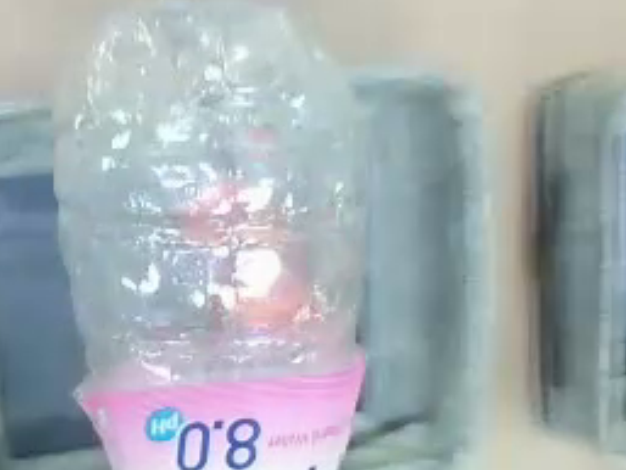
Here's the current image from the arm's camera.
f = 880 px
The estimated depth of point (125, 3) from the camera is 452 millimeters.
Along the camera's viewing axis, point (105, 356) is 116 millimeters out.
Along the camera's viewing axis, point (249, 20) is 125 millimeters out.
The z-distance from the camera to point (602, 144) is 463 millimeters.
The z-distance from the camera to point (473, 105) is 431 millimeters.
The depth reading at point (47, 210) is 447 millimeters.
